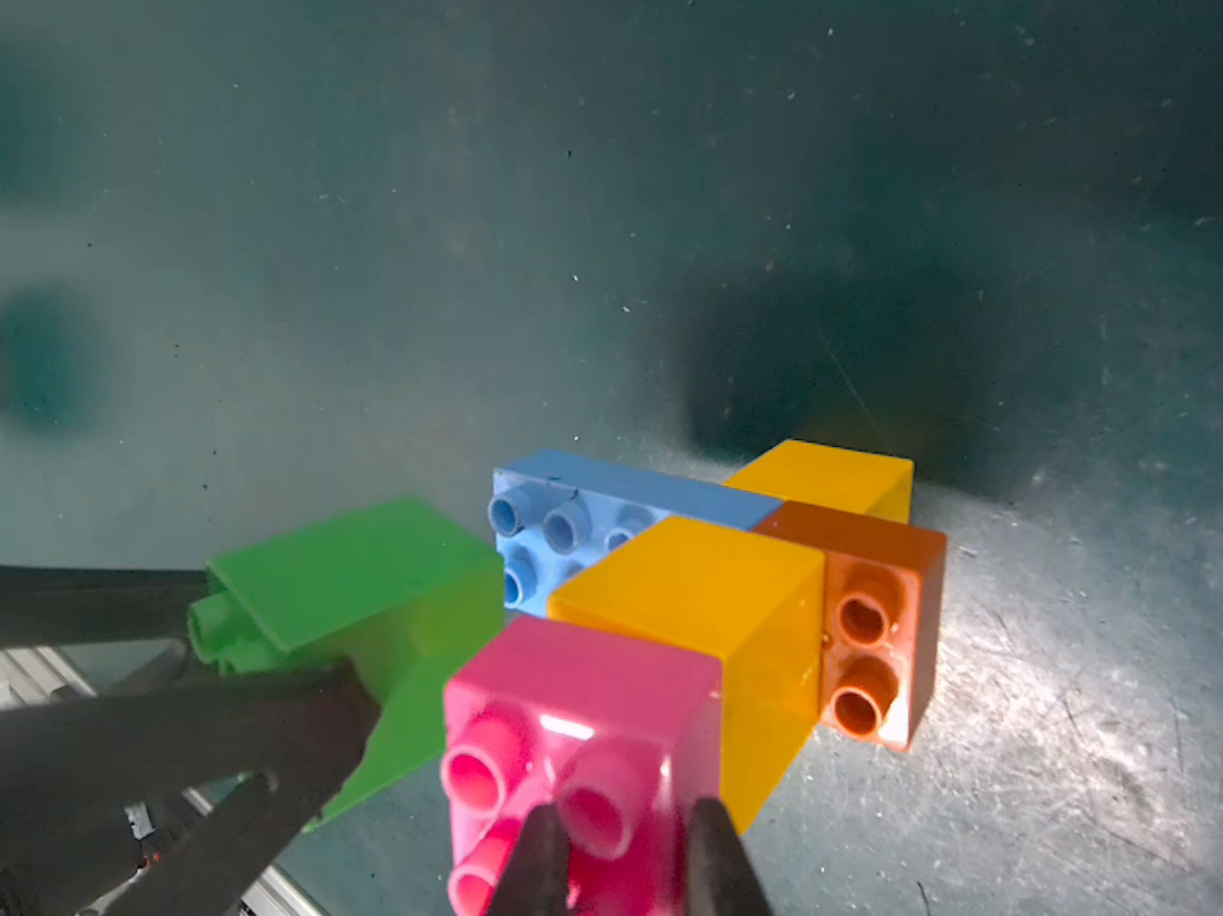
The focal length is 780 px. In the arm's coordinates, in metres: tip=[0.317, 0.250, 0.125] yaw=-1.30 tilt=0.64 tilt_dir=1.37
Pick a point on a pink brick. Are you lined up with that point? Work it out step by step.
Pink brick: at (578, 713)
Spot straight below the gripper: (605, 855)
Offset right in the image ≈ -0.002 m
Offset up in the image ≈ 0.018 m
Image right, in the arm's axes = (cos(yaw), sin(yaw)) = (cos(-1.30), sin(-1.30)) = (0.267, -0.964)
Image up, in the arm's axes = (-sin(yaw), cos(yaw)) = (0.964, 0.267)
Move = offset right × image right + offset up × image up = -0.002 × (0.267, -0.964) + 0.018 × (0.964, 0.267) = (0.017, 0.007) m
Goal = tip + move = (0.317, 0.250) + (0.017, 0.007) = (0.334, 0.257) m
Length of the move = √(0.017² + 0.007²) = 0.018 m
Lined up (within 0.02 m)? 0.018 < 0.02, so yes
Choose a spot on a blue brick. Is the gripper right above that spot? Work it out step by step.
Blue brick: at (570, 506)
Spot straight below the gripper: (605, 855)
Offset right in the image ≈ -0.045 m
Offset up in the image ≈ 0.020 m
Image right, in the arm's axes = (cos(yaw), sin(yaw)) = (cos(-1.30), sin(-1.30)) = (0.267, -0.964)
Image up, in the arm's axes = (-sin(yaw), cos(yaw)) = (0.964, 0.267)
Move = offset right × image right + offset up × image up = -0.045 × (0.267, -0.964) + 0.020 × (0.964, 0.267) = (0.007, 0.049) m
Goal = tip + move = (0.317, 0.250) + (0.007, 0.049) = (0.324, 0.299) m
Length of the move = √(0.007² + 0.049²) = 0.049 m
Lined up (within 0.02 m)? 0.049 ≥ 0.02, so no
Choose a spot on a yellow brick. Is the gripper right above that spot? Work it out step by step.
Yellow brick: at (708, 588)
Spot straight below the gripper: (605, 855)
Offset right in the image ≈ -0.002 m
Offset up in the image ≈ 0.021 m
Image right, in the arm's axes = (cos(yaw), sin(yaw)) = (cos(-1.30), sin(-1.30)) = (0.267, -0.964)
Image up, in the arm's axes = (-sin(yaw), cos(yaw)) = (0.964, 0.267)
Move = offset right × image right + offset up × image up = -0.002 × (0.267, -0.964) + 0.021 × (0.964, 0.267) = (0.020, 0.008) m
Goal = tip + move = (0.317, 0.250) + (0.020, 0.008) = (0.337, 0.258) m
Length of the move = √(0.020² + 0.008²) = 0.022 m
Lined up (within 0.02 m)? 0.022 ≥ 0.02, so no
